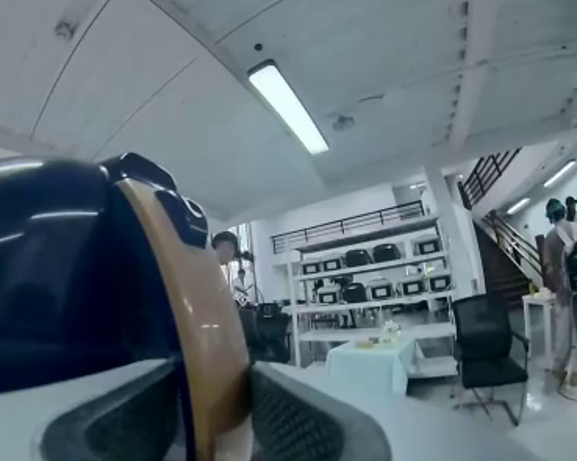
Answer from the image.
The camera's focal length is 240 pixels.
<question>If I'm looking through this camera, how far away is pixel (232,207) (feet)? No need to be exact. Just the number.</question>
<answer>13</answer>
<question>From the camera, how far is pixel (363,266) (feet)? No need to be exact. Just the number.</question>
<answer>9</answer>
<question>Depth reading at pixel (310,86) (feet)? No need to be exact. Just the number.</question>
<answer>6</answer>
<question>Determine the distance from pixel (310,86) to pixel (78,94). [feet] No need to be exact. Just the number.</question>
<answer>6</answer>
<question>I'd like the distance from the camera to pixel (418,255). [feet] No need to be exact. Just the number.</question>
<answer>9</answer>
<question>For this image, determine the depth of pixel (374,219). [feet] No need to be exact. Just the number.</question>
<answer>26</answer>
<question>how far between pixel (232,207) and pixel (119,91)
[feet] No need to be exact. Just the number.</question>
<answer>8</answer>
